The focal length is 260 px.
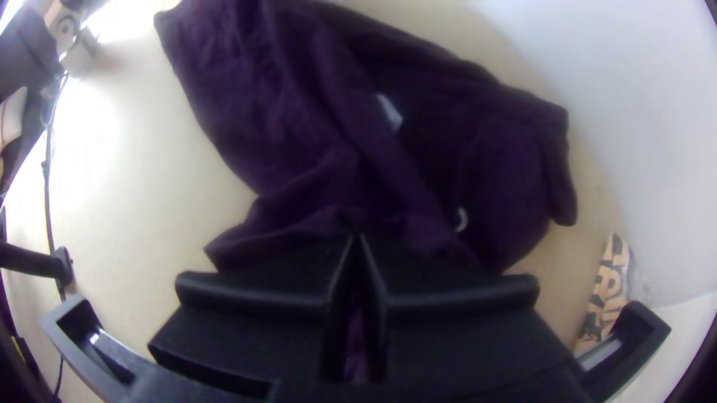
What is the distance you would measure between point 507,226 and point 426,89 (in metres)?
0.16

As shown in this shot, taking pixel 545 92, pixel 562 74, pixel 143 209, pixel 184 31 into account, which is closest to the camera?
pixel 143 209

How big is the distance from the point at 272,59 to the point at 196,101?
0.284 ft

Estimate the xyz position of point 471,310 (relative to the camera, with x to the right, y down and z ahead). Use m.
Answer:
(0.020, 0.025, 0.038)

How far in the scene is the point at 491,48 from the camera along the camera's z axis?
1.086ft

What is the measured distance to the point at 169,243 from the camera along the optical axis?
0.17 meters

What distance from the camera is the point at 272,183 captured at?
0.18 m

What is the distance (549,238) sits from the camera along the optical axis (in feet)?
0.75

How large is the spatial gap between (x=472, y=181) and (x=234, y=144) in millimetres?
200

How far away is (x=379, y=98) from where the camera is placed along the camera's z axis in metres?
0.24

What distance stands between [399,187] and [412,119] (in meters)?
0.09

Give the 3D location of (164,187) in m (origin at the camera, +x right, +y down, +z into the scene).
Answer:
(-0.178, 0.015, 0.186)

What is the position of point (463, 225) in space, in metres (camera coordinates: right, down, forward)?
(0.084, 0.044, 0.192)

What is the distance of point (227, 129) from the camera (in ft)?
0.63

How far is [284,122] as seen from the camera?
190mm

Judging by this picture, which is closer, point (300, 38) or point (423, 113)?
point (300, 38)

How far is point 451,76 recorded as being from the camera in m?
0.27

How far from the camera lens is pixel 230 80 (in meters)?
0.20

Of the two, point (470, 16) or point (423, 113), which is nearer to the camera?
point (423, 113)

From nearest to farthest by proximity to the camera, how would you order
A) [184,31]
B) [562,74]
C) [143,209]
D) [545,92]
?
[143,209], [184,31], [545,92], [562,74]

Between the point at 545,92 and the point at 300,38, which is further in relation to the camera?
the point at 545,92

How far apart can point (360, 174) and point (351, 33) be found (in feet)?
0.56

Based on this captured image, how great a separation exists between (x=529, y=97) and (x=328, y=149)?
10.91 inches
